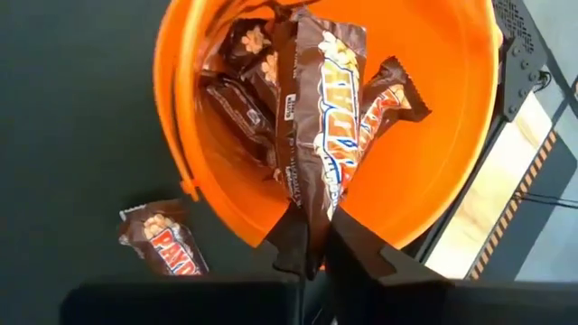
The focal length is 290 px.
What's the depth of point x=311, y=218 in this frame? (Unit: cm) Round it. 9 centimetres.
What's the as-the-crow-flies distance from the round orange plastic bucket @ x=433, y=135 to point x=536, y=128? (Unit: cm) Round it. 30 centimetres.
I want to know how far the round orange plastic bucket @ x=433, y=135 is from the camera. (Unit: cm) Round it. 16 centimetres.
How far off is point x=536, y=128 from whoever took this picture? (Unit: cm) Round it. 36 centimetres.
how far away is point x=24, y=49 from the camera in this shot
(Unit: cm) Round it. 16 centimetres.
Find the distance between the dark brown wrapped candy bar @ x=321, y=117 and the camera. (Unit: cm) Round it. 10 centimetres.
